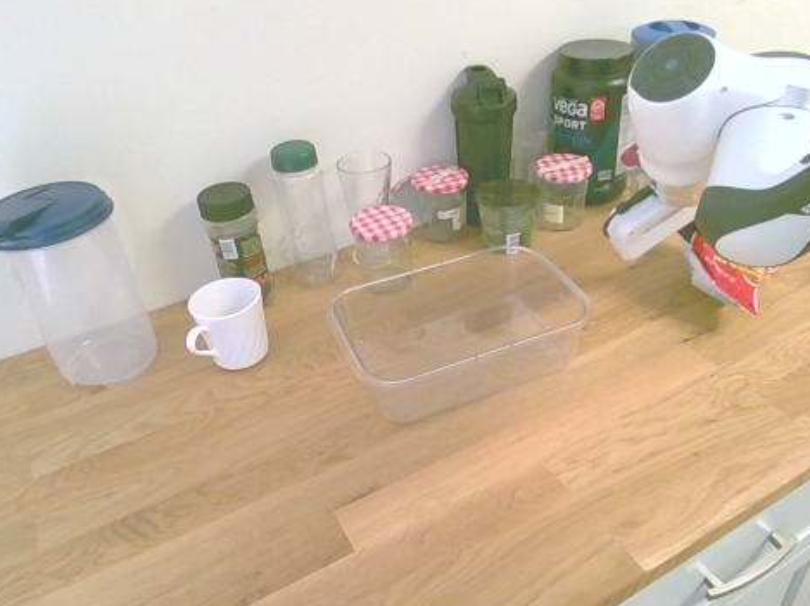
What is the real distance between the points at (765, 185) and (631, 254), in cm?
25.0
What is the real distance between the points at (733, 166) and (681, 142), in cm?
5.6
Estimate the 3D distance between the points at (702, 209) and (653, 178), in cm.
10.9
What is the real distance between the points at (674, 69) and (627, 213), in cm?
18.5
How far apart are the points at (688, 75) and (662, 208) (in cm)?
18.6
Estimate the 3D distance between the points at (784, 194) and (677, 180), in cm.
16.1
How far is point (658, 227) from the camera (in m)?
0.733
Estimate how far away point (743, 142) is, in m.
0.544
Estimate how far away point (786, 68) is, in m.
0.540
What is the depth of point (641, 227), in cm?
71.4
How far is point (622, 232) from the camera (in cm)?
71.5
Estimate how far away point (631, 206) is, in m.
0.700
